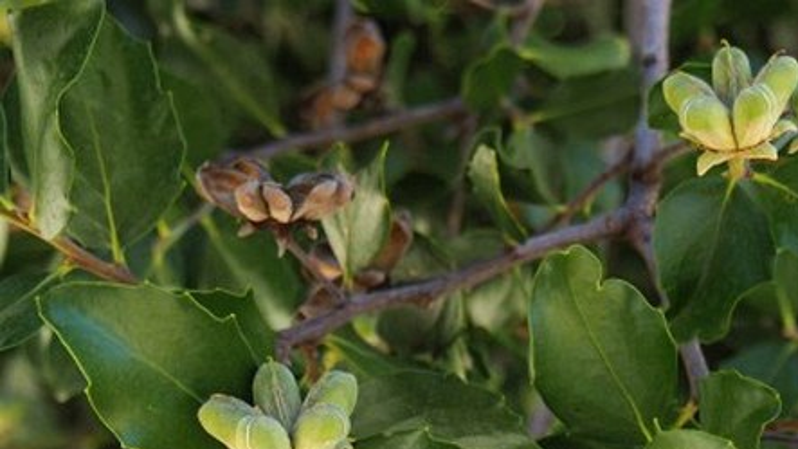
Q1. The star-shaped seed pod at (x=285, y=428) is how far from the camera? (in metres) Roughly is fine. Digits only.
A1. 0.41

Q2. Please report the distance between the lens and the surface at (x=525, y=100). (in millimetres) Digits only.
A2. 601

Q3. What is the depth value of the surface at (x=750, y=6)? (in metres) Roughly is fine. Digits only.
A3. 0.61

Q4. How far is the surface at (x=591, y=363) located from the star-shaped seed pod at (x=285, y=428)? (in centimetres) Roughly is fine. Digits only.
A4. 6

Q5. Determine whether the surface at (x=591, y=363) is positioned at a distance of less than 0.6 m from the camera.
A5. Yes

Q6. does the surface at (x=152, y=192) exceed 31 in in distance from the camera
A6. No

